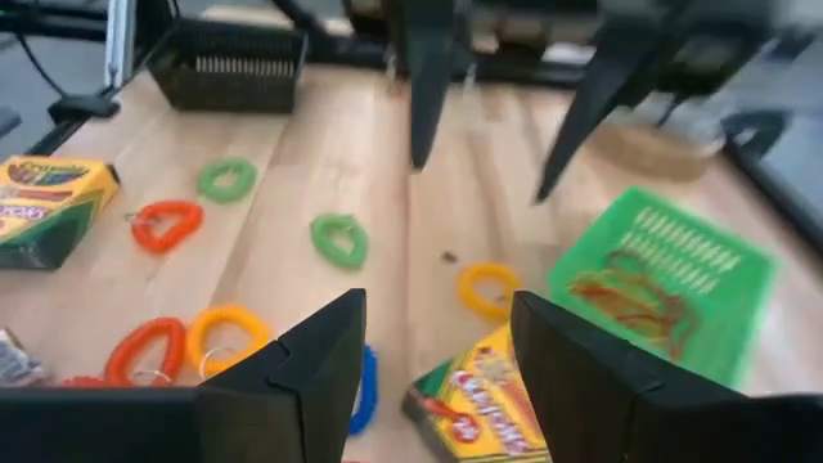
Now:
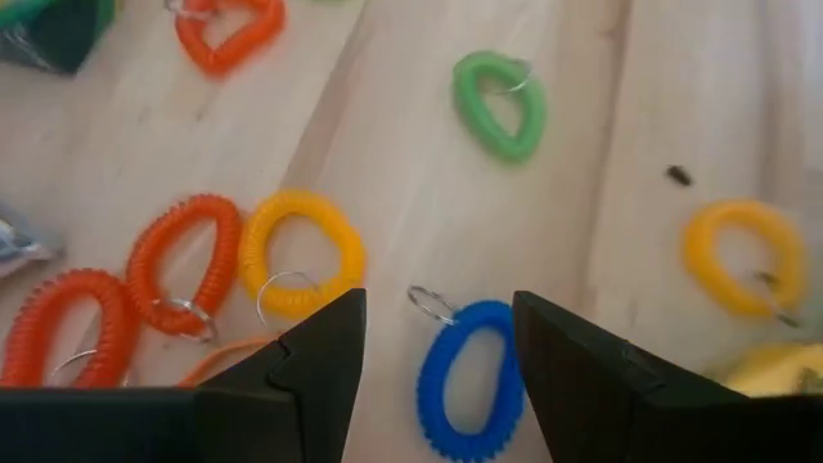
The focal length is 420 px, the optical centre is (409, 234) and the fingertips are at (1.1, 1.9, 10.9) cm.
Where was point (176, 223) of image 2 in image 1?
[139, 338]
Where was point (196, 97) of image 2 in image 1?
[147, 268]
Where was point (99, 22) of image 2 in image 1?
[78, 234]
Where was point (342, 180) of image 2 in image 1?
[250, 295]
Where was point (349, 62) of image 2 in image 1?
[246, 234]
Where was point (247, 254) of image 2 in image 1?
[191, 345]
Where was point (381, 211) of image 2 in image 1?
[276, 308]
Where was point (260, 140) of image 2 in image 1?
[193, 283]
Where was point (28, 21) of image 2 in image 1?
[39, 238]
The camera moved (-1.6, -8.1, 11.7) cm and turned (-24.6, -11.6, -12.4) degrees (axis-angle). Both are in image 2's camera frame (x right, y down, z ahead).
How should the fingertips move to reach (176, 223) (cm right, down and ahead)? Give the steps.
In image 1: (139, 338)
Lens distortion: small
With the camera's turn undone = (139, 338) rotated by (24.6, 11.6, 12.4) degrees = (249, 107)
Shift in y = 107 - 223 = -116 px
Pixels from centre = 107 - 234 = -127 px
Depth = (focal length * move down - pixels from centre * move ahead) / shift = (420 * (-8.1) - (-127) * 11.7) / (-116) = (-3402 - (-1485.9)) / (-116) = -1916.1 / (-116) = 16.5 cm
Right of the camera = (x - centre x) * depth / focal length = (176 - 409) * 16.5 / 420 = -9.2 cm
Down from the camera = (y - centre y) * depth / focal length = (223 - 234) * 16.5 / 420 = -0.4 cm
Offset = (right, down, depth) - fingertips = (-9.2, -0.4, 16.5) - (1.1, 1.9, 10.9) = (-10.3, -2.3, 5.6) cm
Would the fingertips close on that exact spot? no
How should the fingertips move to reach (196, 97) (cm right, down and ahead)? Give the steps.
In image 1: (147, 268)
Lens distortion: small
With the camera's turn undone = (147, 268) rotated by (24.6, 11.6, 12.4) degrees = (256, 39)
Shift in x = 256 - 196 = 60 px
Pixels from centre = 256 - 409 = -153 px
Depth = (focal length * move right - pixels from centre * move ahead) / shift = (420 * (-1.6) - (-153) * 11.7) / 60 = (-672 - (-1790.1)) / 60 = 1118.1 / 60 = 18.6 cm
Right of the camera ≈ -9.5 cm
Down from the camera ≈ -6.2 cm
Offset = (right, down, depth) - fingertips = (-9.5, -6.2, 18.6) - (1.1, 1.9, 10.9) = (-10.6, -8.1, 7.7) cm
Would the fingertips close on that exact spot? no
